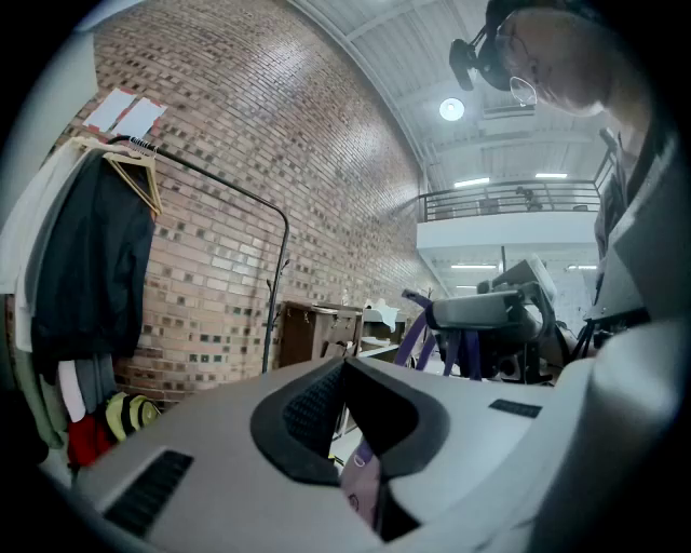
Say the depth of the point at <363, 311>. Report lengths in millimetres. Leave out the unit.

1053

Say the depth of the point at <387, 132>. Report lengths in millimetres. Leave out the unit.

2546

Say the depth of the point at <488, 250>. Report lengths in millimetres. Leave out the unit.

3017

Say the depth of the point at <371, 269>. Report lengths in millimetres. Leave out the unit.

2084

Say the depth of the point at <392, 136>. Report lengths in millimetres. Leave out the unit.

2743

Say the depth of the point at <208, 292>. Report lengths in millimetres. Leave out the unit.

756

